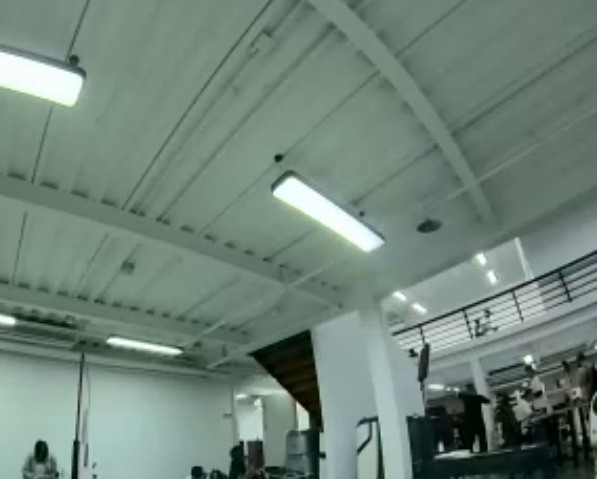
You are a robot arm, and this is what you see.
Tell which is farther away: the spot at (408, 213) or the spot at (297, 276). the spot at (297, 276)
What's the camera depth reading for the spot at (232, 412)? approx. 16.3 feet
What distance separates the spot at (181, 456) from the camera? approx. 13.5 feet
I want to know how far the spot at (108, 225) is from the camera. approx. 6.7 feet
